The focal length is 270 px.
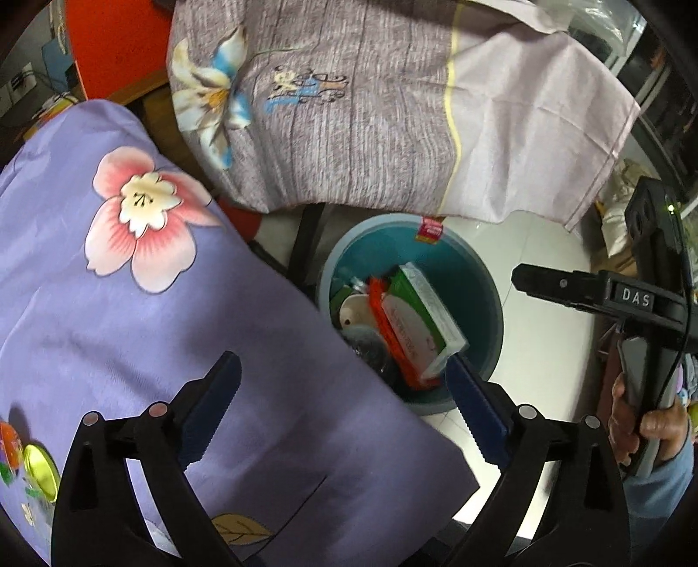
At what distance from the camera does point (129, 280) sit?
0.517ft

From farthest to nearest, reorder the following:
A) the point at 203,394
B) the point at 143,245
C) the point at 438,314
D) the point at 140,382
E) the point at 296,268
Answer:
the point at 296,268 > the point at 438,314 > the point at 143,245 > the point at 140,382 > the point at 203,394

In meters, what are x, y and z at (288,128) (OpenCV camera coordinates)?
(-0.069, -0.202, 0.306)

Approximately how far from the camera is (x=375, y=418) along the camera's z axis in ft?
0.53

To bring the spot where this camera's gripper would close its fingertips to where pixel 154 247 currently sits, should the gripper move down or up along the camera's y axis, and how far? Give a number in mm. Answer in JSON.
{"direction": "up", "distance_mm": 62}

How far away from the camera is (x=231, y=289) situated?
0.17 m

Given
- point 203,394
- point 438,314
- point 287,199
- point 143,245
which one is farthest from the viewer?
point 287,199

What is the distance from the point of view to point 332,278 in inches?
10.55

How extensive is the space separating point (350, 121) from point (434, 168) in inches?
5.16

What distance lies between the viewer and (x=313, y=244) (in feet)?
1.76

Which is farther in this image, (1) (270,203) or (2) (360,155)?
(1) (270,203)

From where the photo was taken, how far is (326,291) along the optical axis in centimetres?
25.5

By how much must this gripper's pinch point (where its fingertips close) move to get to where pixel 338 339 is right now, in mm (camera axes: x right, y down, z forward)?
(-1, 6, 63)

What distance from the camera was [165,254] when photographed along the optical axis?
0.17 meters

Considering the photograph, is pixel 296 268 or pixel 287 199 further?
pixel 296 268

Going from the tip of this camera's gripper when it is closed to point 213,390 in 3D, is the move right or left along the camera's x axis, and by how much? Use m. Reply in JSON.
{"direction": "left", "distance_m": 0.045}

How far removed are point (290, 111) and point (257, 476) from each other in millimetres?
398

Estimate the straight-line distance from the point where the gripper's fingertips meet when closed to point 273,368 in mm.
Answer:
54

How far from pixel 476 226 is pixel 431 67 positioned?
0.77 meters

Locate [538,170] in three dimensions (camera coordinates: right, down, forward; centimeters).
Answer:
(38.5, -22.0, 38.2)

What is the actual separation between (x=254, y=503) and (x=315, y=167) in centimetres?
33.1

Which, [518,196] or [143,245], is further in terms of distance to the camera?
[518,196]

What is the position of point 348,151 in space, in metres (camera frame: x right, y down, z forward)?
(0.009, -0.164, 0.307)

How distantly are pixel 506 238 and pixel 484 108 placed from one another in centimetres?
78.7

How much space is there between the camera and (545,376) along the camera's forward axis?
74.2 centimetres

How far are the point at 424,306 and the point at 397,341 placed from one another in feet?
0.20

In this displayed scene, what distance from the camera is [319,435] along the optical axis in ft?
0.48
